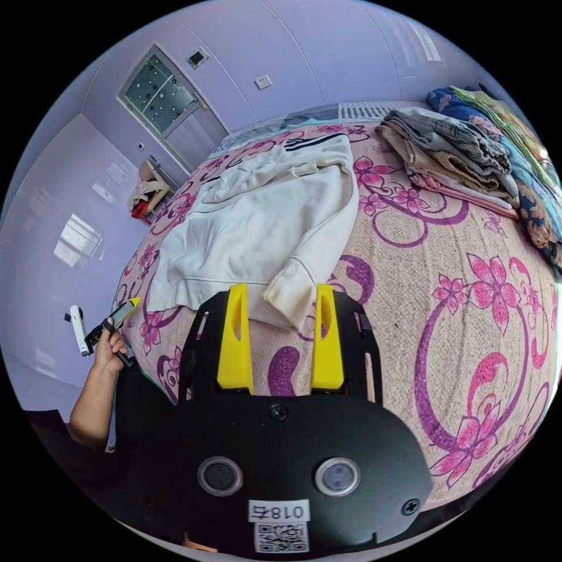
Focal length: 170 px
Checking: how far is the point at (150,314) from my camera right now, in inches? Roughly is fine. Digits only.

13

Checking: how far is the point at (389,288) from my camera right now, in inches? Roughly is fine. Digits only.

7

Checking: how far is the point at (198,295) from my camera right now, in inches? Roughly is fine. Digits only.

10

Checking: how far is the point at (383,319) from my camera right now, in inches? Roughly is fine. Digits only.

6

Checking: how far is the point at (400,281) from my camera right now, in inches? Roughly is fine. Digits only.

7

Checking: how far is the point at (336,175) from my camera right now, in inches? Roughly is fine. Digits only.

10

